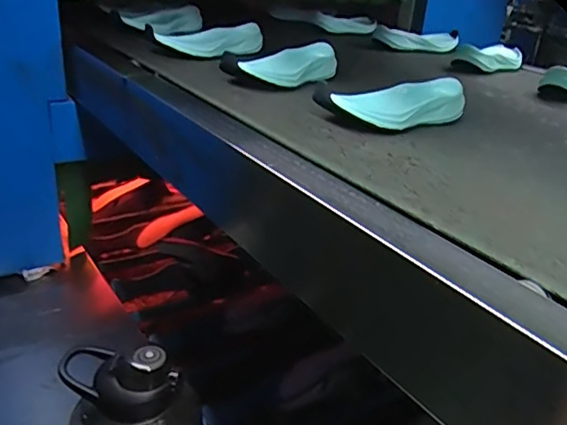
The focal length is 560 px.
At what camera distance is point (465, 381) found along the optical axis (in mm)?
628

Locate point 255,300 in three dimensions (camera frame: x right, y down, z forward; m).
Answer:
(-0.050, 0.159, 1.004)

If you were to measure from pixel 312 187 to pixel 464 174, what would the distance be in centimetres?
15.6

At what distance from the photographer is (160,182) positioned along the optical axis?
1.404 metres

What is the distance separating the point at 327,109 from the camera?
0.618 meters

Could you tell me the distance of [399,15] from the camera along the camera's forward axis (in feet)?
4.335

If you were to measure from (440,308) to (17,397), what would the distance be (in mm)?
602

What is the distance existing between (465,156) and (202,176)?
1.338ft

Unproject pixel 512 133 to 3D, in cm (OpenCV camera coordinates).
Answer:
(26.9, -9.4, 63.9)

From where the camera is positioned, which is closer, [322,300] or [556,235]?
[556,235]

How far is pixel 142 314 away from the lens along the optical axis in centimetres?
112.8

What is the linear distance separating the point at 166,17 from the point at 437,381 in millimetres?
801

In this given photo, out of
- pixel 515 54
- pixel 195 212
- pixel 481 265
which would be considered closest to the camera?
pixel 481 265

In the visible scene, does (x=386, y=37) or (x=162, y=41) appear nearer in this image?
(x=162, y=41)

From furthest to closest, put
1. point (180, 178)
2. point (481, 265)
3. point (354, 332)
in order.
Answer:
point (180, 178) → point (354, 332) → point (481, 265)

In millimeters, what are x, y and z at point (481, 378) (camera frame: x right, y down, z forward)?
(226, 190, 621)

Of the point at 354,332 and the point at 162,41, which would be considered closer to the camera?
the point at 354,332

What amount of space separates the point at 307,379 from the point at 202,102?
0.461 meters

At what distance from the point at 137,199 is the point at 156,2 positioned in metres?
0.521

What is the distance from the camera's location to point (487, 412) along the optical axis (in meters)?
0.621

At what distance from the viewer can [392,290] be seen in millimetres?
615

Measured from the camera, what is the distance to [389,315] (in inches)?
24.54

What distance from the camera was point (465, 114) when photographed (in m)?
0.691
